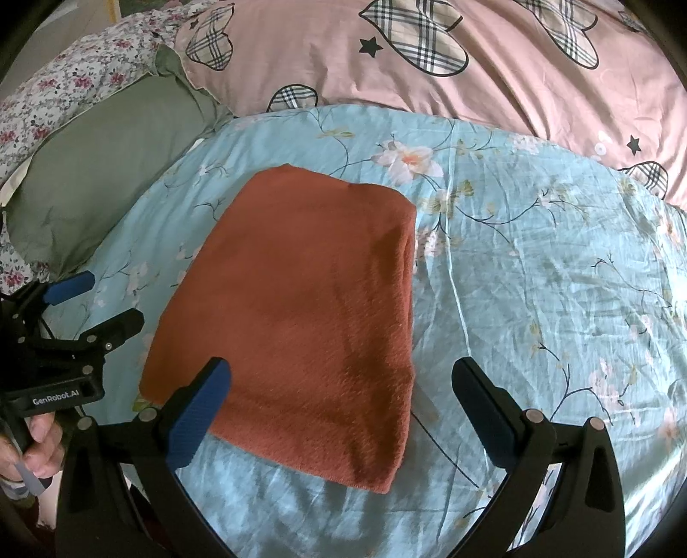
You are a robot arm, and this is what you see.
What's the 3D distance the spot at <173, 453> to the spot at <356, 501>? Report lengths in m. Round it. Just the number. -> 0.14
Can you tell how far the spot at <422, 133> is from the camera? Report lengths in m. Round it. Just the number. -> 0.39
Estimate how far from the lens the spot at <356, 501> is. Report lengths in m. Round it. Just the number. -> 0.14
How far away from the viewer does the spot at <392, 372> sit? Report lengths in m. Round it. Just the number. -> 0.17
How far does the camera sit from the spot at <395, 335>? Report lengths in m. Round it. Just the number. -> 0.18
